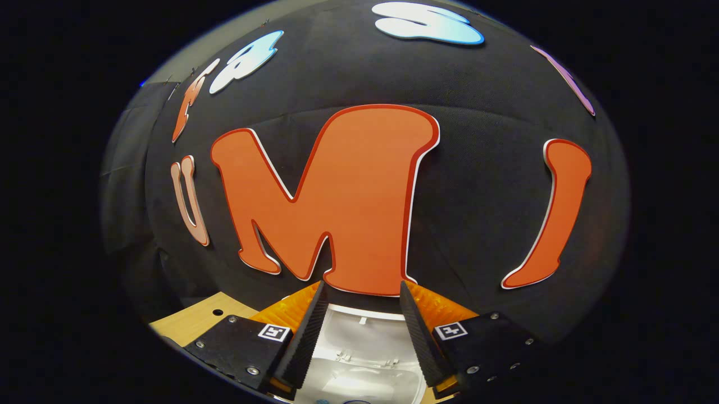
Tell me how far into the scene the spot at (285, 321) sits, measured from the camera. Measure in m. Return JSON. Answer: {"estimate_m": 0.078}
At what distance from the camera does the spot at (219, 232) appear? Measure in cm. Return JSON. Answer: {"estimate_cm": 29.9}
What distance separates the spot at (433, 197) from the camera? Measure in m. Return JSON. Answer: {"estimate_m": 0.182}
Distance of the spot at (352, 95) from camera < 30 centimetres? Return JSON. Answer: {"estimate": true}
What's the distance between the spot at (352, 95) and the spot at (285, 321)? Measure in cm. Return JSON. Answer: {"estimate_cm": 23.5}
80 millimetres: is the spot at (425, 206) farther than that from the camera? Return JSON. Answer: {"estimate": true}
